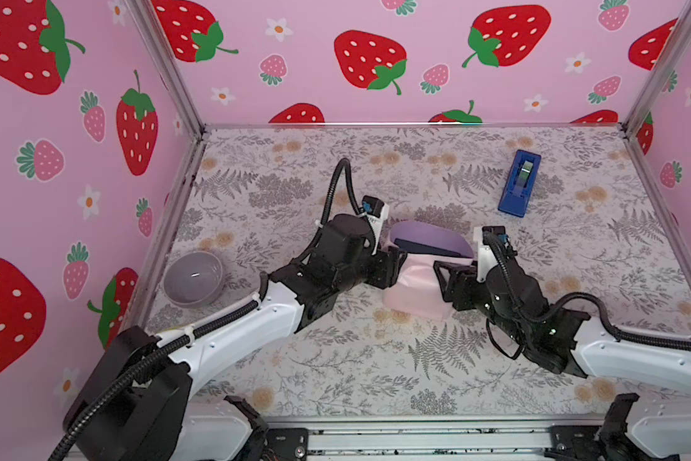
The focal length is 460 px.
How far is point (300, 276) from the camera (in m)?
0.64
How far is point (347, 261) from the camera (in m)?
0.67
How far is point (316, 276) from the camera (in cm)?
66.4
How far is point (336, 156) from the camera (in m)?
1.18
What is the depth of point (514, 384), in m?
0.83
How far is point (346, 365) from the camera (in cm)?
84.9
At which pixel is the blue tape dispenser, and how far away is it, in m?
(519, 184), 1.045 m
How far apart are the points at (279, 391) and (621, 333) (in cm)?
58.4
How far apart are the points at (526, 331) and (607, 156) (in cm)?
68.4
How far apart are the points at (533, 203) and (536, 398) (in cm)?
43.3
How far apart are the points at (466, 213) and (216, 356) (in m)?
0.70
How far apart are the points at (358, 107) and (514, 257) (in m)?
0.66
